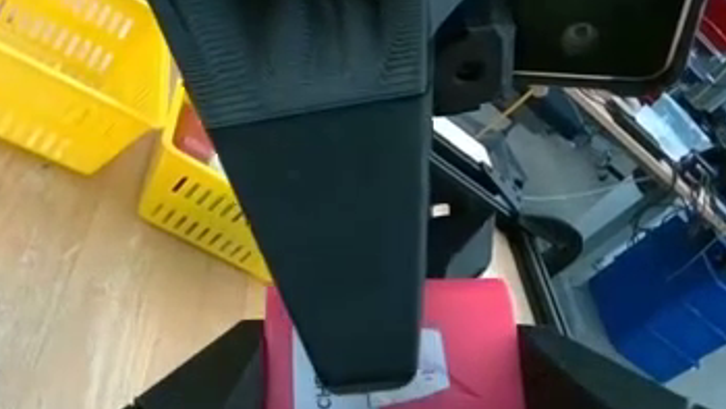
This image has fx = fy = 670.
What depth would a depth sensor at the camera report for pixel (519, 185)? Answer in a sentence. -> I'd say 11.2 ft.
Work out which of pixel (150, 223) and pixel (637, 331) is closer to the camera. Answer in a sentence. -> Pixel (150, 223) is nearer.
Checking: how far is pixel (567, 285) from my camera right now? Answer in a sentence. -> I'd estimate 10.5 ft.
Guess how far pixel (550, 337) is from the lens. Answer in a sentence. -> It's 0.3 ft away.
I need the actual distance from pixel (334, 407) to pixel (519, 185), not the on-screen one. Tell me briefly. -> roughly 11.2 ft
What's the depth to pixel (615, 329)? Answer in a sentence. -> Pixel (615, 329) sits about 10.3 ft away.
